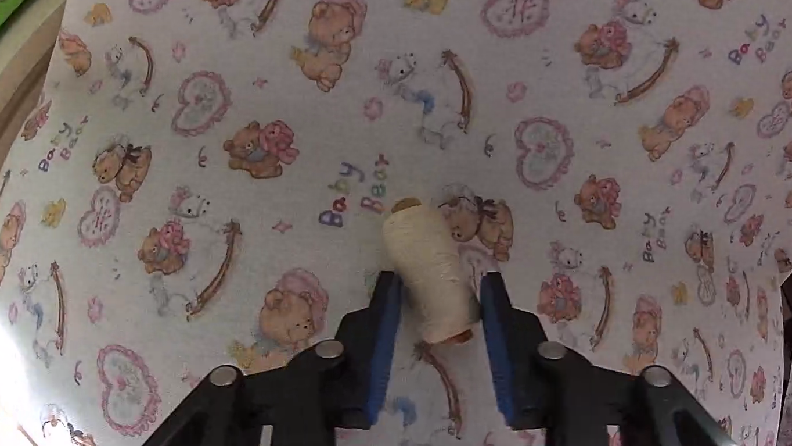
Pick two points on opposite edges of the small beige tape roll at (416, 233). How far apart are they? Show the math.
True span ≈ 2.1 cm
Edges: (402, 279), (458, 256)
Span in the image = sqrt((458 - 402)^2 + (279 - 256)^2) = 61 px
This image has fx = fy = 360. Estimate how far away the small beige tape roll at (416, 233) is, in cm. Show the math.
Distance from the camera = focal length * true span / span in the image = 360 * 2.1 / 61 = 12.4 cm
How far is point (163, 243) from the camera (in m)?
0.109
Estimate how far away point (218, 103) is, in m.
0.142
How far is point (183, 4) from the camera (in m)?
0.118
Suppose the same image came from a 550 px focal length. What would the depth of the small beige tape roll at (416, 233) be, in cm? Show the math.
Distance from the camera = focal length * true span / span in the image = 550 * 2.1 / 61 = 18.9 cm
